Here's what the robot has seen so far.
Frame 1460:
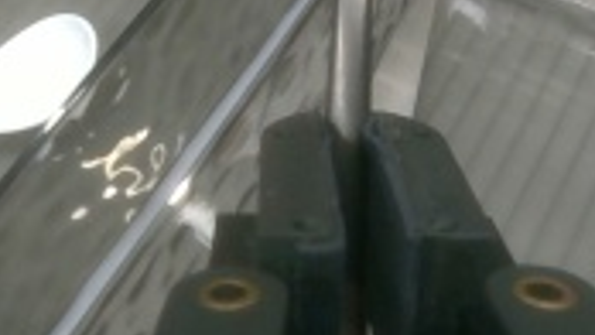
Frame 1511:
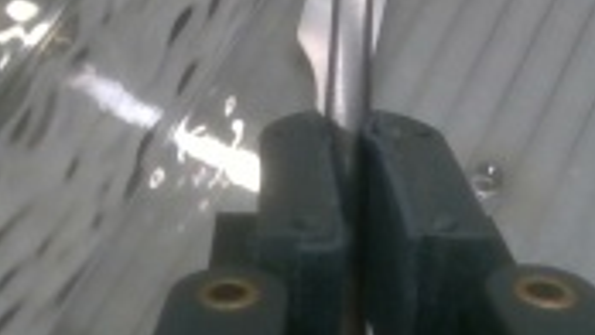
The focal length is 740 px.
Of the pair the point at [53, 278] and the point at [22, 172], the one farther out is the point at [53, 278].
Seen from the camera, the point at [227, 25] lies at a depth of 18 cm.
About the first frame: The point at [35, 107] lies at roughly 26 cm from the camera.
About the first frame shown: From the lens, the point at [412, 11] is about 28 cm away.
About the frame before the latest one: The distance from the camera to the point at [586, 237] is 25 cm.
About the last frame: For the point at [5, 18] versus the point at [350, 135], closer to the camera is the point at [350, 135].
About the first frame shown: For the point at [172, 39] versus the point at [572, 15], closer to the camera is the point at [172, 39].
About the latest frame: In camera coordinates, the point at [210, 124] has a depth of 19 cm.
